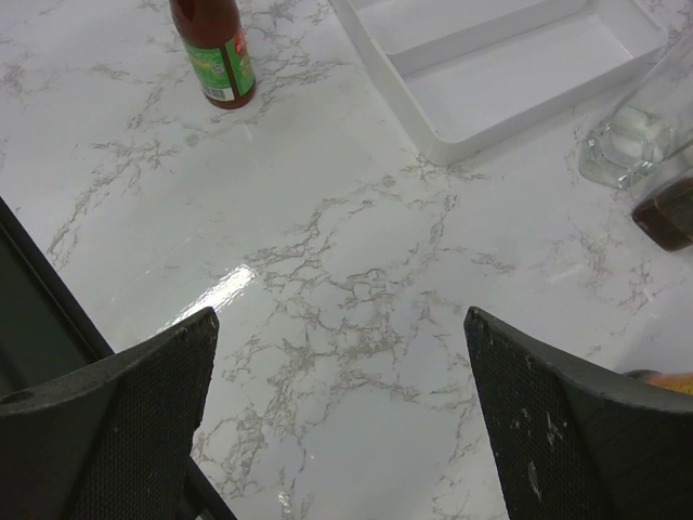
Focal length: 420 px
Pixel (326, 251) is at a depth of 0.380 meters.
Looking through the camera, pixel (91, 488) is about 0.077 meters away.
The distance separating pixel (200, 382) and pixel (91, 488) is roughly 0.055 meters.
Relative to the camera, pixel (64, 277) sits at a depth of 0.367 meters.
From the viewpoint of this photo, pixel (620, 479) is 0.065 meters away.
The distance between the camera and pixel (86, 288) comes out to 0.365 meters.
